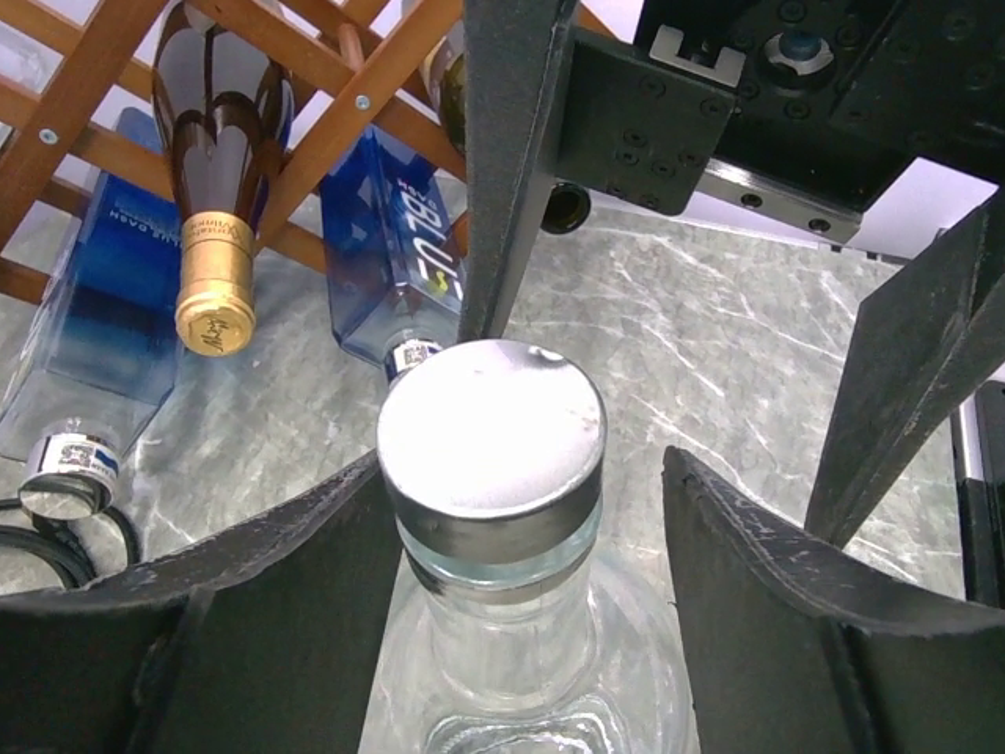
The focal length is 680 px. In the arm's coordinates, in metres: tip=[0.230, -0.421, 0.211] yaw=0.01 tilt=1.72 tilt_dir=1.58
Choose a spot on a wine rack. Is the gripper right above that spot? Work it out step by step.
Wine rack: pixel (350, 63)
Spot straight below the gripper: below the image
Error right in the image ≈ -0.120 m
Error up in the image ≈ 0.307 m
Image right, in the arm's axes = (cos(yaw), sin(yaw)) = (cos(0.01), sin(0.01)) = (1.000, 0.010)
Image up, in the arm's axes = (-sin(yaw), cos(yaw)) = (-0.010, 1.000)
Move = error right * image right + error up * image up = -0.120 * (1.000, 0.010) + 0.307 * (-0.010, 1.000) = (-0.123, 0.306) m
Goal = tip + move = (0.230, -0.421) + (-0.123, 0.306) = (0.107, -0.115) m
Length of the move = sqrt((-0.123)^2 + 0.306^2) = 0.330 m
Lined up (within 0.02 m)? 0.330 >= 0.02, so no
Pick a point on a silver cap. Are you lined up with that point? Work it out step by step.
Silver cap: pixel (493, 417)
Spot straight below the gripper: below the image
Error right in the image ≈ -0.005 m
Error up in the image ≈ -0.024 m (measured parallel to the ground, though from here the point appears above the landing spot)
Image right, in the arm's axes = (cos(yaw), sin(yaw)) = (cos(0.01), sin(0.01)) = (1.000, 0.010)
Image up, in the arm's axes = (-sin(yaw), cos(yaw)) = (-0.010, 1.000)
Move = error right * image right + error up * image up = -0.005 * (1.000, 0.010) + (-0.024) * (-0.010, 1.000) = (-0.005, -0.024) m
Goal = tip + move = (0.230, -0.421) + (-0.005, -0.024) = (0.225, -0.445) m
Length of the move = sqrt((-0.005)^2 + (-0.024)^2) = 0.025 m
Lined up (within 0.02 m)? 0.025 >= 0.02, so no
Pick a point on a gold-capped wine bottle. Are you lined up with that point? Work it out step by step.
Gold-capped wine bottle: pixel (220, 85)
Spot straight below the gripper: below the image
Error right in the image ≈ -0.182 m
Error up in the image ≈ 0.273 m
Image right, in the arm's axes = (cos(yaw), sin(yaw)) = (cos(0.01), sin(0.01)) = (1.000, 0.010)
Image up, in the arm's axes = (-sin(yaw), cos(yaw)) = (-0.010, 1.000)
Move = error right * image right + error up * image up = -0.182 * (1.000, 0.010) + 0.273 * (-0.010, 1.000) = (-0.185, 0.271) m
Goal = tip + move = (0.230, -0.421) + (-0.185, 0.271) = (0.045, -0.150) m
Length of the move = sqrt((-0.185)^2 + 0.271^2) = 0.328 m
Lined up (within 0.02 m)? 0.328 >= 0.02, so no
